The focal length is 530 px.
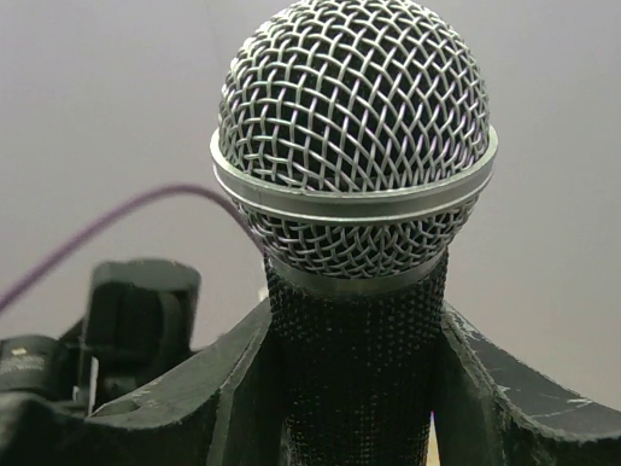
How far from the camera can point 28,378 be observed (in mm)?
343

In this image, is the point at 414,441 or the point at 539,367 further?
the point at 539,367

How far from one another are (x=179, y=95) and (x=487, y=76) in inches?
19.99

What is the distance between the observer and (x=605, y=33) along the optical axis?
1.381 ft

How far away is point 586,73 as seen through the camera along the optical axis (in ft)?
1.46

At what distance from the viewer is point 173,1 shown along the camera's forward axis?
32.00 inches

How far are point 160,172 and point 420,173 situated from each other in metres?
0.82

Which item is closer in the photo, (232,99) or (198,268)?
(232,99)

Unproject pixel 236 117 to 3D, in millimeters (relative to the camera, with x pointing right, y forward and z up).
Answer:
(-12, 87, 19)

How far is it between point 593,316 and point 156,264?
43.9cm

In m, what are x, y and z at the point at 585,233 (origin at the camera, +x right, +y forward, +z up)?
(0.276, 0.499, 0.000)

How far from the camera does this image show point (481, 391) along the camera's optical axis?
0.260ft

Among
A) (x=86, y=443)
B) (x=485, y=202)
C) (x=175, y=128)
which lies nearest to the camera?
(x=86, y=443)

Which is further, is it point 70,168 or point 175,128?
point 175,128

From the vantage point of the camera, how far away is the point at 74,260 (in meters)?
0.79

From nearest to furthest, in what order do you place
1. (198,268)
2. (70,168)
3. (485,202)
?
(485,202) → (70,168) → (198,268)

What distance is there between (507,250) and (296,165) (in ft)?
1.80

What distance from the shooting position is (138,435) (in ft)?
0.17

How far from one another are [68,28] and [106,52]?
0.178 ft

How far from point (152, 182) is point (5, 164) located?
7.79 inches

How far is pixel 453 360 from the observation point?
9.7 cm

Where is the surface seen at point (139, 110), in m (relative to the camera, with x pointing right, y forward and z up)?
(-0.252, 0.811, 0.181)

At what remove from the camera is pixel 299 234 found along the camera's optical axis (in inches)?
3.38
